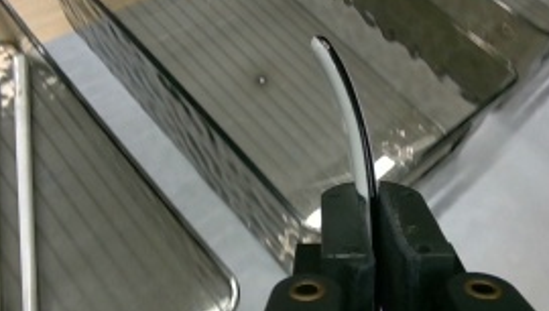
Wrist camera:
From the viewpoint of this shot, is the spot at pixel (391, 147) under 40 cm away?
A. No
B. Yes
B. Yes
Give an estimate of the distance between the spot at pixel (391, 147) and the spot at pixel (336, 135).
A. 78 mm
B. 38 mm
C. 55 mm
B. 38 mm
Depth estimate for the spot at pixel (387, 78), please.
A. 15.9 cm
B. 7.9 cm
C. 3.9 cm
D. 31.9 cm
D. 31.9 cm
